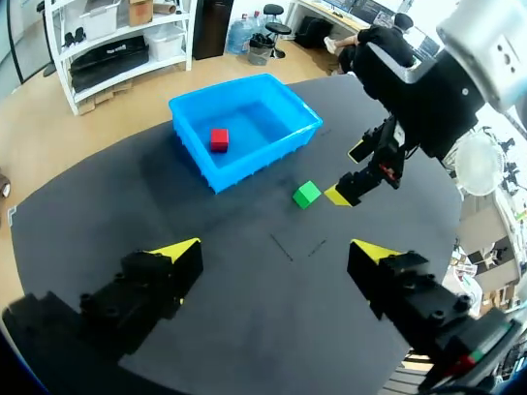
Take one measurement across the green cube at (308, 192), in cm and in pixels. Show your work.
Real span ≈ 4.0 cm
Edge pixels: (298, 203), (315, 186)
Apparent span = √((315 − 298)² + (203 − 186)²) = 24 px
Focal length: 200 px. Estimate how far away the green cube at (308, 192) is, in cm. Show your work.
Depth = focal length × real span / apparent span = 200 × 4.0 / 24 = 33.3 cm
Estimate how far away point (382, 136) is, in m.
0.159
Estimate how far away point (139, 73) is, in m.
1.250
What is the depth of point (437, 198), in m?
0.469
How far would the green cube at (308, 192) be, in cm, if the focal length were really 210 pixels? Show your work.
Depth = focal length × real span / apparent span = 210 × 4.0 / 24 = 35.0 cm
